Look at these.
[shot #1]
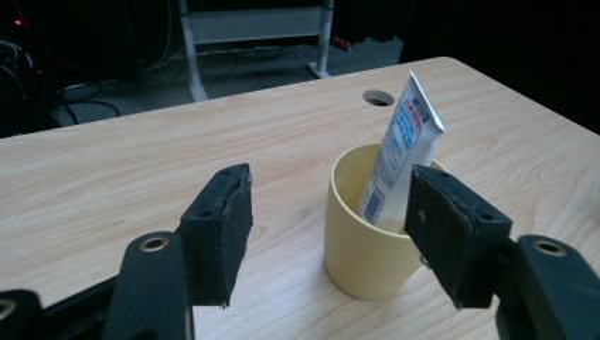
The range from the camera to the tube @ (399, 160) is 181 millimetres.
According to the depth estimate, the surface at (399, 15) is 2318 millimetres from the camera.
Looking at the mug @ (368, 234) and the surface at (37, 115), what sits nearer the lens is the mug @ (368, 234).
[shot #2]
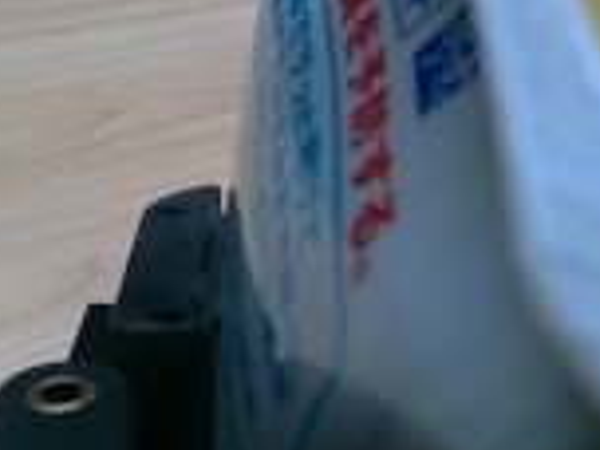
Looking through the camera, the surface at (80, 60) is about 305 millimetres away.
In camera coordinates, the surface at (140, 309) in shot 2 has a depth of 85 millimetres.
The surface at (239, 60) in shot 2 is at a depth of 316 millimetres.
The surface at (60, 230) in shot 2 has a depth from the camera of 256 millimetres.
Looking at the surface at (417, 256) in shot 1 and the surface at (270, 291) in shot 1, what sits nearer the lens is the surface at (417, 256) in shot 1.
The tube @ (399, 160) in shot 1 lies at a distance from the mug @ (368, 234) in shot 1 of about 47 millimetres.
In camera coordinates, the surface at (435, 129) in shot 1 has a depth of 154 millimetres.
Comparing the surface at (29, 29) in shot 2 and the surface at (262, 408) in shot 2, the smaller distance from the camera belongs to the surface at (262, 408) in shot 2.
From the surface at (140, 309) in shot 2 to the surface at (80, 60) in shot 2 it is 239 millimetres.
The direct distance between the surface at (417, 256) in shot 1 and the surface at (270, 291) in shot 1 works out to 121 millimetres.
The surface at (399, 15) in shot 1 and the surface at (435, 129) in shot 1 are 2545 millimetres apart.
